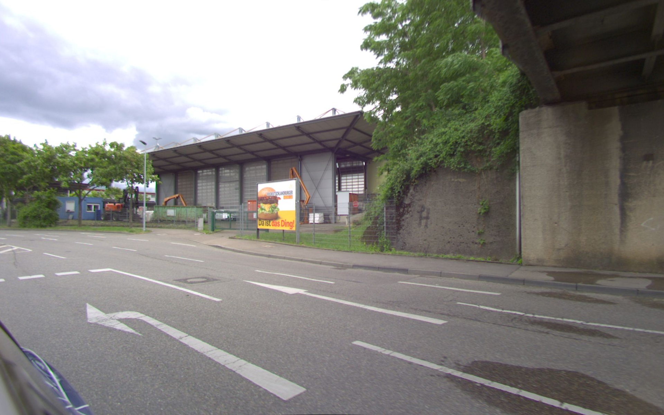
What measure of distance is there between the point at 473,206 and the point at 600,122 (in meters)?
3.98

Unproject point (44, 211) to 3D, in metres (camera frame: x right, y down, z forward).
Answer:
(-30.91, 0.56, 37.78)

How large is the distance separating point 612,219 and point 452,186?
4.44 m

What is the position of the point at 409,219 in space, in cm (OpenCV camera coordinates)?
(317, 47, 1314)

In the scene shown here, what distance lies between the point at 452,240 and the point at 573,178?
3.90 m

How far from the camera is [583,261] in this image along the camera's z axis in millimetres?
9022

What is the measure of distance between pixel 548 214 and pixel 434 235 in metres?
3.63

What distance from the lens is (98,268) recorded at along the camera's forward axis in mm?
9033

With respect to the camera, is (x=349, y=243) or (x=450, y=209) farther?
(x=349, y=243)

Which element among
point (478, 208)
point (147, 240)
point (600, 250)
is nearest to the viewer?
point (600, 250)

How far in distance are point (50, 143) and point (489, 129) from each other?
40658 mm

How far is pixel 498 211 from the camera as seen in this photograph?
10925 millimetres

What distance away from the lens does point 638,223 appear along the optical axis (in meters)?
8.36

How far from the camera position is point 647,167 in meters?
8.27

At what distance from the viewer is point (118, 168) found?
1247 inches

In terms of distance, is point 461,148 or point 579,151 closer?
point 579,151

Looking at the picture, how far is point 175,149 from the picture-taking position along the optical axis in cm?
4420

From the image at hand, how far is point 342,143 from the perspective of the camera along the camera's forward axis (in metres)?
37.0

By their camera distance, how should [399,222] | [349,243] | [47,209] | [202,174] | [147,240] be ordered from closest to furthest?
1. [399,222]
2. [349,243]
3. [147,240]
4. [47,209]
5. [202,174]

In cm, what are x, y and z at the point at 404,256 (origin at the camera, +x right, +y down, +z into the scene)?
(266, 168, 1180)

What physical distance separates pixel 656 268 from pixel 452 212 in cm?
524

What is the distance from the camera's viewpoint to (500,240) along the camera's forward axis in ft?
35.3

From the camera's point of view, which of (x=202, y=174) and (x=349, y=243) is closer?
(x=349, y=243)
